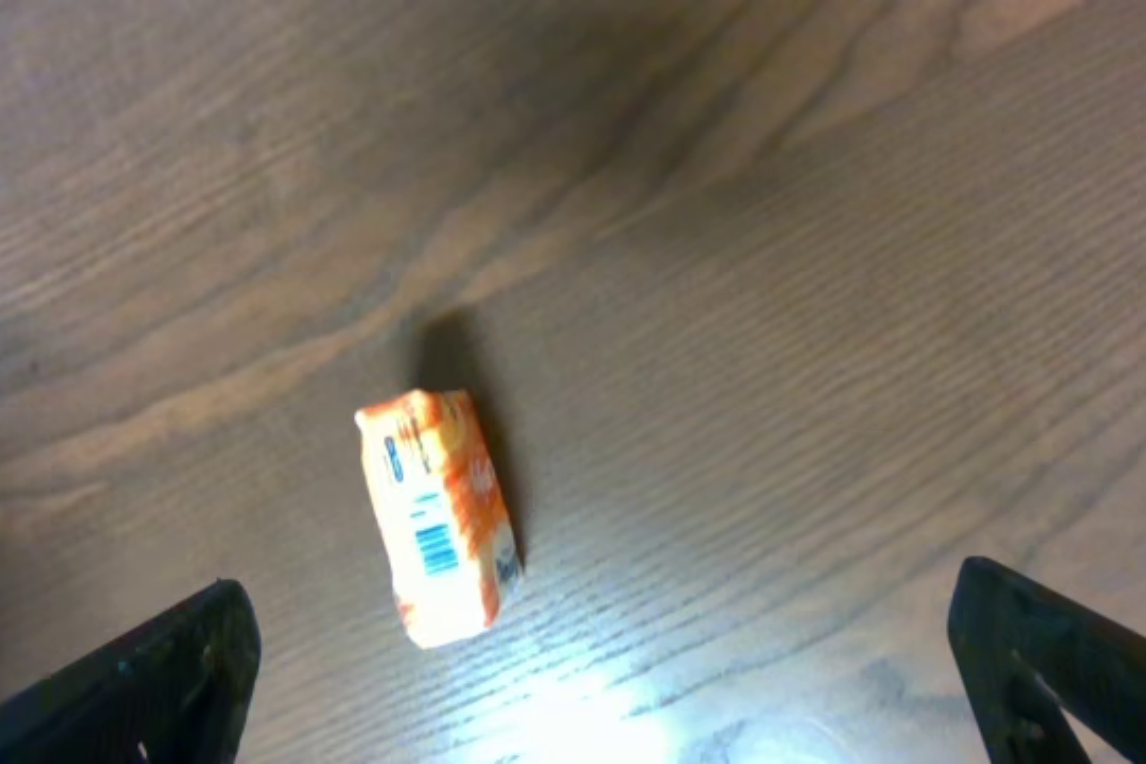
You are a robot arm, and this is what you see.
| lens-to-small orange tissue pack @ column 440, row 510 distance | 21 cm |
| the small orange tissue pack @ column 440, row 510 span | 7 cm |
